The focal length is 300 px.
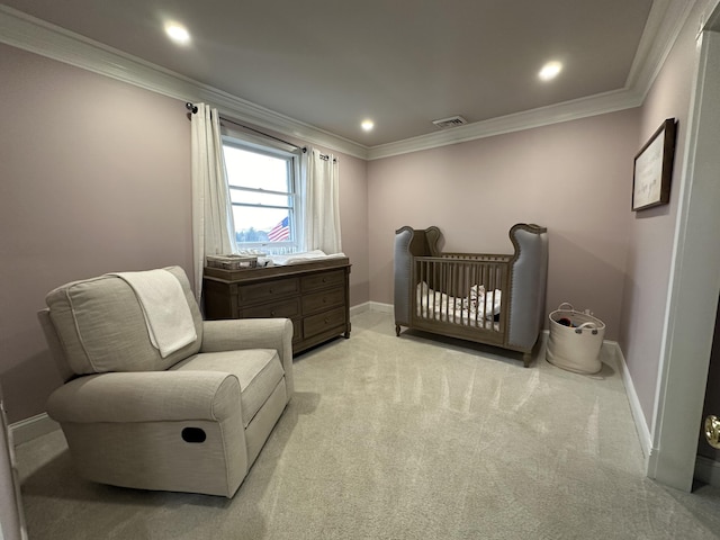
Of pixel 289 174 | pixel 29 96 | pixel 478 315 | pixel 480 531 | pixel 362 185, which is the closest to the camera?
pixel 480 531

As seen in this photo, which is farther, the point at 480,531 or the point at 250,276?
the point at 250,276

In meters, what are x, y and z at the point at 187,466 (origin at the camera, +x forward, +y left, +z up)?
(1.27, 0.73, -0.84)

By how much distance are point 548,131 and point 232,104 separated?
9.69ft

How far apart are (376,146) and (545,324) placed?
296cm

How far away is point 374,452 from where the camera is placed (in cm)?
157

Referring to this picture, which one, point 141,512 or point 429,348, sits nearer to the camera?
point 141,512

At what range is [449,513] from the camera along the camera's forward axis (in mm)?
1230

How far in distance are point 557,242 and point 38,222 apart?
400 cm

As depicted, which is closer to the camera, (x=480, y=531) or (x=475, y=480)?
(x=480, y=531)

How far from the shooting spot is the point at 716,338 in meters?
1.29

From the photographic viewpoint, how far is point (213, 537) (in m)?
1.14

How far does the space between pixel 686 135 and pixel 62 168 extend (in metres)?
3.22

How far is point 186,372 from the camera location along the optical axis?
126cm

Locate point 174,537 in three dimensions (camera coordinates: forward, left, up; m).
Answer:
(1.14, 0.71, -1.03)

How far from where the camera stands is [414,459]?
152 centimetres

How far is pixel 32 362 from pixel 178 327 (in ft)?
3.11

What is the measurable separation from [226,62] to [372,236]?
2663 millimetres

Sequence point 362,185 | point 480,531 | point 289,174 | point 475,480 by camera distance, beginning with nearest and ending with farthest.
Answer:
point 480,531 → point 475,480 → point 289,174 → point 362,185

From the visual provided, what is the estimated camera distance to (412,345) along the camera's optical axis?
3027 mm

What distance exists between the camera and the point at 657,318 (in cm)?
157

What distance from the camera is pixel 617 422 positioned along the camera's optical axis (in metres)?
1.80

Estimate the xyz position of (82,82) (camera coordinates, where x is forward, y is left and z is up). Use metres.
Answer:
(1.84, 1.71, 1.16)
